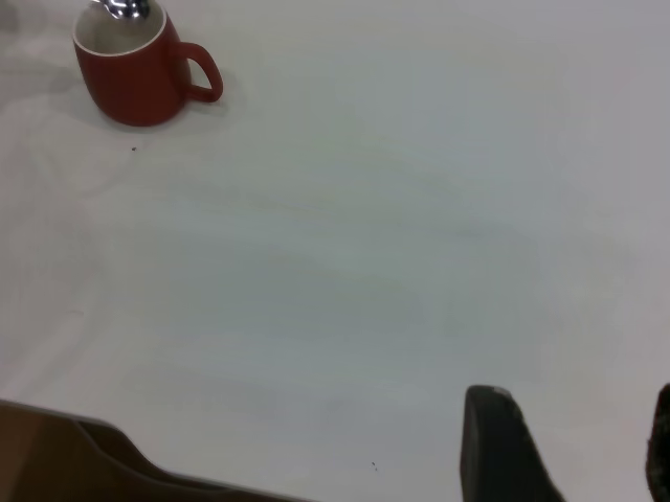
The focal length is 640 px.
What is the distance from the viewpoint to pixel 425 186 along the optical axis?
556 millimetres

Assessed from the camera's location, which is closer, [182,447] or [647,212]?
[182,447]

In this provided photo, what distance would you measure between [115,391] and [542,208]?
1.223ft

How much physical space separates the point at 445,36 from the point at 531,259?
0.262 meters

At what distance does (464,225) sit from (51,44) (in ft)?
1.492

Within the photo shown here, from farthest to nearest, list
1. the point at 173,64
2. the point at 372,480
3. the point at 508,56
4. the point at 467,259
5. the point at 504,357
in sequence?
the point at 508,56, the point at 173,64, the point at 467,259, the point at 504,357, the point at 372,480

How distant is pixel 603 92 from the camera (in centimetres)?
60.2

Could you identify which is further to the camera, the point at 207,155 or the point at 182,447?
the point at 207,155

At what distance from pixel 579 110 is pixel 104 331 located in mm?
459

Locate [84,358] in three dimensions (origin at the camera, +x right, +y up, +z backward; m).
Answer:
(-0.186, -0.078, -0.488)

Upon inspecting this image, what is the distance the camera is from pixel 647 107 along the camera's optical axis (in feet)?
1.942

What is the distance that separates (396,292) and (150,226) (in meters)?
0.216

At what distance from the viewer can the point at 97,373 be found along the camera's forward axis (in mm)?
482

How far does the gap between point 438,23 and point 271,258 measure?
314mm

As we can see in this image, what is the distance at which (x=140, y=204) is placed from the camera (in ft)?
1.824

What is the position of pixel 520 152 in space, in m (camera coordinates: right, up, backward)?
(0.171, 0.093, -0.571)

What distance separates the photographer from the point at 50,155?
1.917ft

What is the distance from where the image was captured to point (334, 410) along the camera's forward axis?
463mm

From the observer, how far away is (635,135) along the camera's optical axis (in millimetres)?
576

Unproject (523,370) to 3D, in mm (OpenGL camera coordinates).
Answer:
(144, -85, -474)

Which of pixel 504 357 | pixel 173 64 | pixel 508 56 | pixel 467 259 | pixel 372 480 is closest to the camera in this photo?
pixel 372 480

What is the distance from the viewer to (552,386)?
0.467 m

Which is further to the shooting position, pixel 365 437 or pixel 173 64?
pixel 173 64
